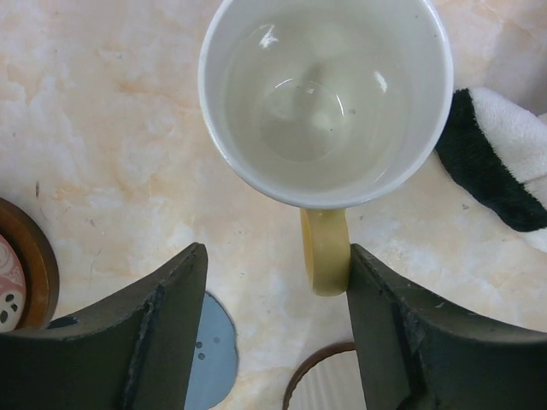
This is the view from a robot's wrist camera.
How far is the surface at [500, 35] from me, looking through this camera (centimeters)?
21.4cm.

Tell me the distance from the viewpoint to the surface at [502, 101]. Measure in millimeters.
171mm.

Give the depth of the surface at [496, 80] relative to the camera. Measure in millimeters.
217mm.

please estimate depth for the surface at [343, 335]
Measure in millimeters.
229mm.

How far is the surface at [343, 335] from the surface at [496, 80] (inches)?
7.0in.

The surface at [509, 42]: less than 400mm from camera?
Yes.

